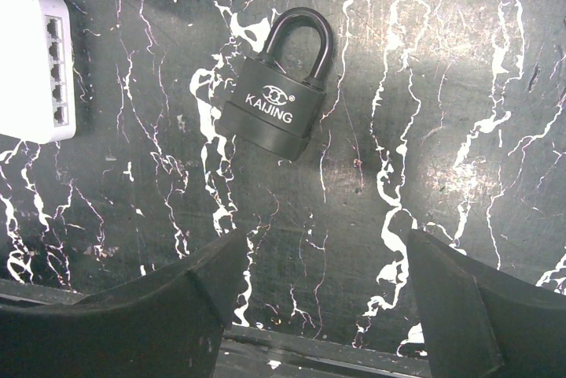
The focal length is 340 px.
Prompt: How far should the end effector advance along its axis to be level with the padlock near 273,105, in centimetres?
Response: Roughly 9.5 cm.

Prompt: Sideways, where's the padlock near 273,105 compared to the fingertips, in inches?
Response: Left: 1.0 in.

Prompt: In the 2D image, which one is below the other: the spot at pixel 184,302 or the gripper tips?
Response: The spot at pixel 184,302.

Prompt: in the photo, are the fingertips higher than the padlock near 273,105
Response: No.

